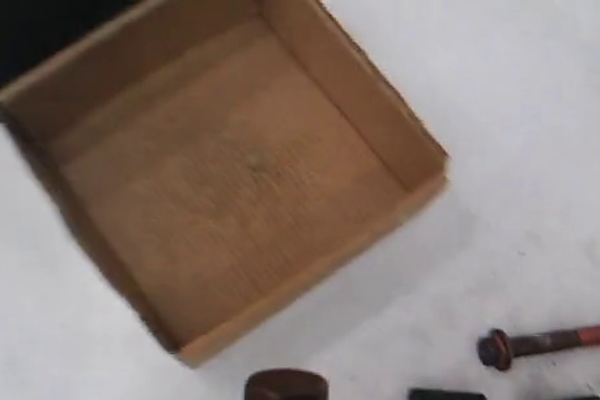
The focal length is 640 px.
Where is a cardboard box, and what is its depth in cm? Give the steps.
Pixel: (218, 144)
Edge pixels: (81, 241), (355, 48)
Size in the image = sqrt((355 - 81)^2 + (241 - 48)^2) = 335 px
True size: about 16.9 cm
Distance = focal length * true size / size in the image = 640 * 16.9 / 335 = 32.3 cm
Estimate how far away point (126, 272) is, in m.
0.325
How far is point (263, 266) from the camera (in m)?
0.328
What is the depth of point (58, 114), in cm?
32.8
